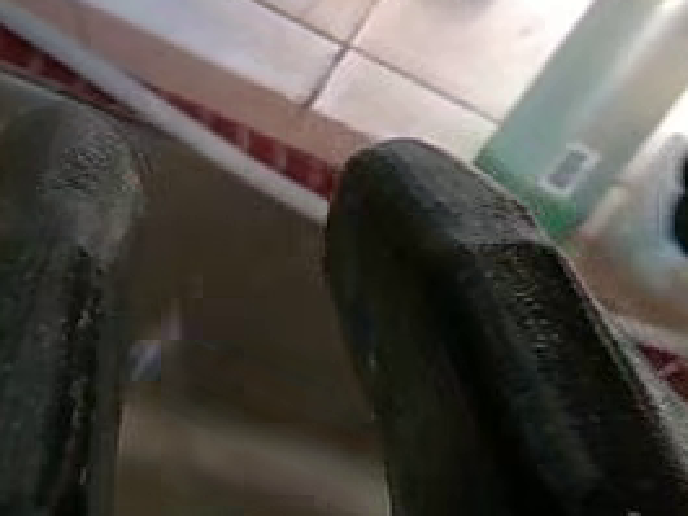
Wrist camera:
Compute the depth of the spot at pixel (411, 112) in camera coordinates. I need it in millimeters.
The depth is 546 millimeters.
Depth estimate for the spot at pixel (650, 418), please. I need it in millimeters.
66 millimeters from the camera.
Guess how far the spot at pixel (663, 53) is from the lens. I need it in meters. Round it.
Somewhere near 0.50 meters.
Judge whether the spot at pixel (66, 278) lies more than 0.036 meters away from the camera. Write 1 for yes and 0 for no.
1
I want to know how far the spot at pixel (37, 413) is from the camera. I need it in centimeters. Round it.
About 6 centimeters from the camera.
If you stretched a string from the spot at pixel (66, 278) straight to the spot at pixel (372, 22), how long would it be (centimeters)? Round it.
That's roughly 45 centimeters.
